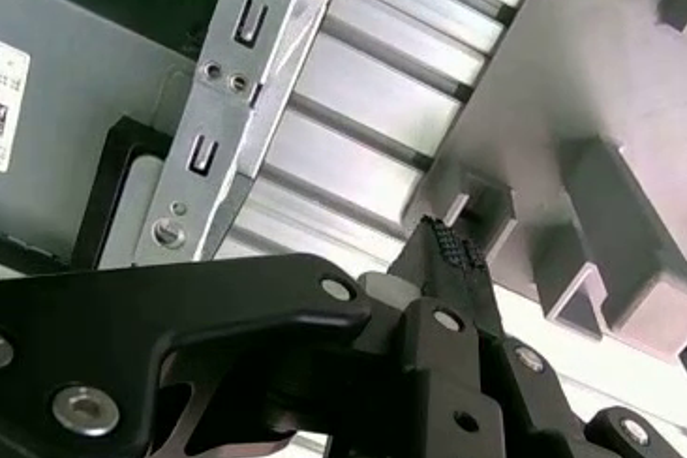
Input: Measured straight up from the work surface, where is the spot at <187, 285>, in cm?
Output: 27.4 cm.
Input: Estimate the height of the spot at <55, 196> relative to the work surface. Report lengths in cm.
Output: 16.0 cm.
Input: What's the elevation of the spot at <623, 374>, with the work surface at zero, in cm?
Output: 0.0 cm.
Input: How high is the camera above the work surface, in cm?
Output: 35.8 cm.
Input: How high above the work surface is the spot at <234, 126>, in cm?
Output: 17.2 cm.
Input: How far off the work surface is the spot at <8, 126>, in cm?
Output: 16.0 cm.
